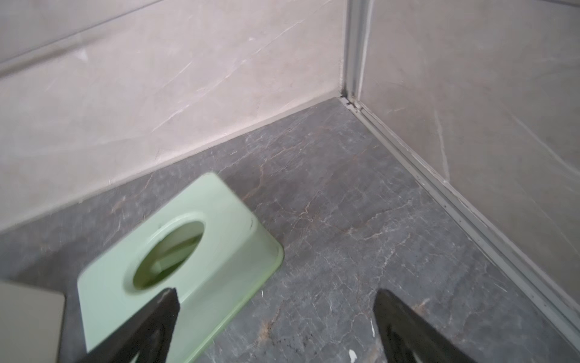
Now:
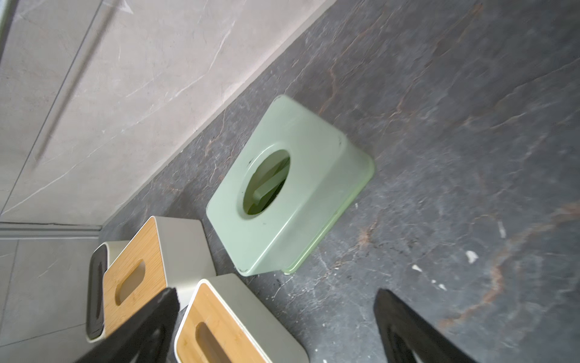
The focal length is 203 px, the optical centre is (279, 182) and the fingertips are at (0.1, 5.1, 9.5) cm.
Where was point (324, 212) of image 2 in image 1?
[228, 297]
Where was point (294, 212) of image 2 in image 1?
[192, 290]
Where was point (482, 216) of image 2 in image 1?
[359, 314]
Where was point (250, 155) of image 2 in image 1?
[163, 219]
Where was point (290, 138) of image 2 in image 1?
[209, 211]
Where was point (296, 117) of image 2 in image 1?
[218, 193]
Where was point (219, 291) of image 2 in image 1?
out of view
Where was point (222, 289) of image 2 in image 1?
out of view
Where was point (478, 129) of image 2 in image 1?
[356, 238]
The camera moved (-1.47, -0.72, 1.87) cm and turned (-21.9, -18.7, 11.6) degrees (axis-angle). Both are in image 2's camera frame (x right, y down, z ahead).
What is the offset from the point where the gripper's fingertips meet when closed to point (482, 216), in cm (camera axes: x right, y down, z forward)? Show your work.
Same point in image 1: (359, 314)
Lens distortion: small
With the camera's turn undone = (359, 314) rotated by (21.9, 18.7, -11.6) degrees = (450, 212)
Disparity in x = 450 - 482 = -32 px
Pixels from centre = 450 - 279 = 171 px
Depth = (focal length × move right - pixels from centre × move ahead) / disparity = (203 × (-1.47) - 171 × 1.87) / (-32) = (-298.41 - 319.77) / (-32) = -618.18 / (-32) = 19.3 cm
Right of the camera ≈ 19.3 cm
Down from the camera ≈ 3.0 cm
Offset = (right, down, depth) - fingertips = (19.3, 3.0, 19.3) - (0.1, 5.1, 9.5) = (19.2, -2.1, 9.8) cm
If I closed now, would that point be between the fingertips? no
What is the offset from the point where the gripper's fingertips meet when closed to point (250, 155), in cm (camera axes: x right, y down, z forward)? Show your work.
Same point in image 1: (163, 219)
Lens distortion: small
With the camera's turn undone = (163, 219) rotated by (21.9, 18.7, -11.6) degrees = (241, 154)
Disparity in x = 241 - 250 = -9 px, too small to triangulate
Estimated depth ≈ 23.9 cm
Right of the camera ≈ -3.4 cm
Down from the camera ≈ -2.9 cm
Offset = (right, down, depth) - fingertips = (-3.4, -2.9, 23.9) - (0.1, 5.1, 9.5) = (-3.5, -8.0, 14.4) cm
If I closed now, would that point be between the fingertips? no
